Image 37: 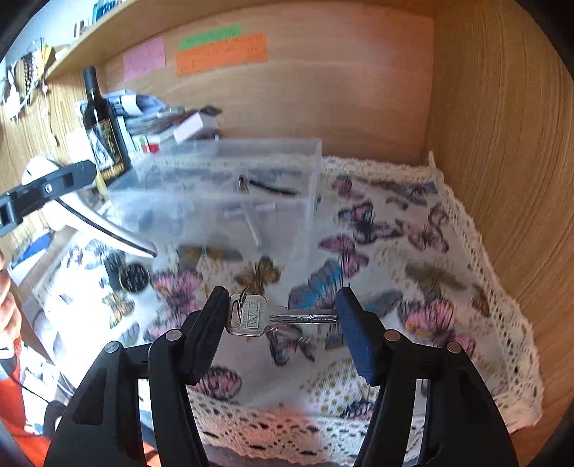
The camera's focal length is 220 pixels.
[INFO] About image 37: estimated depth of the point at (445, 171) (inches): 10.5
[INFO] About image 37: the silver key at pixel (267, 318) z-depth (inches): 4.3
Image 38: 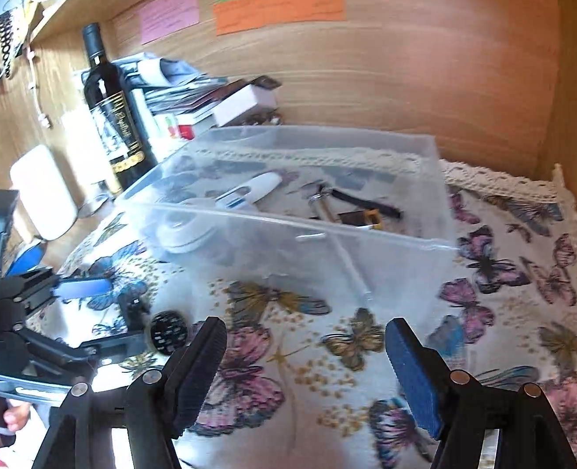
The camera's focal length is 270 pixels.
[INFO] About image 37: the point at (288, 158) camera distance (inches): 14.7
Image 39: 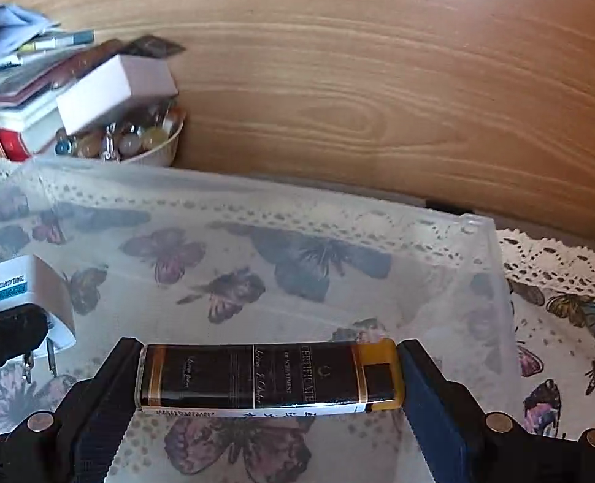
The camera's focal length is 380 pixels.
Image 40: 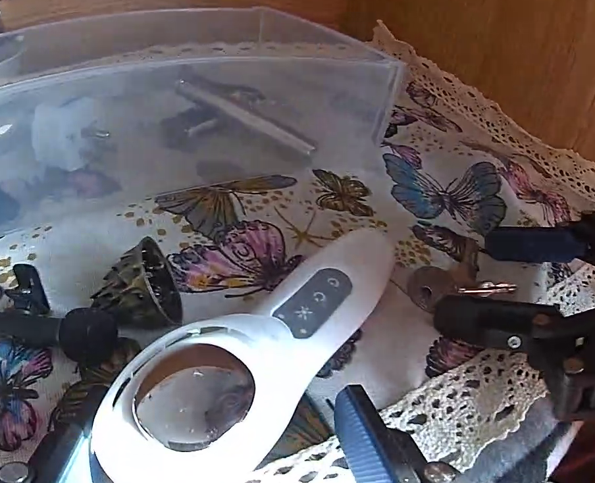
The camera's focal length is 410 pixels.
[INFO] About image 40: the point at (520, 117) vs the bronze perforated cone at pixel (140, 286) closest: bronze perforated cone at pixel (140, 286)
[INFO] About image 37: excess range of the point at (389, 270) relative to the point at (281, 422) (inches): 3.6
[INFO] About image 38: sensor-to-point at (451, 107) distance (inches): 11.9
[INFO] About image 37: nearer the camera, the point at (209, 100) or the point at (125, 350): point at (125, 350)
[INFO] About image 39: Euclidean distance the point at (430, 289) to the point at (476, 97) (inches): 5.9
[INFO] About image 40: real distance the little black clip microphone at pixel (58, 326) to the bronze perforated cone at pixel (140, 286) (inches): 1.3
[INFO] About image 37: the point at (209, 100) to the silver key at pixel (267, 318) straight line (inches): 18.2
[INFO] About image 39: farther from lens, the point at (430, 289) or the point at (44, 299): point at (430, 289)
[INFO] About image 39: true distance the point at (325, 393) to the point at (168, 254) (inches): 6.5
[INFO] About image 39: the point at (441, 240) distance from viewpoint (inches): 9.4
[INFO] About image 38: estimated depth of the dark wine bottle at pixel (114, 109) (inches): 11.3
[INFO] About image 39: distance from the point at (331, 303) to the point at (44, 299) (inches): 5.8
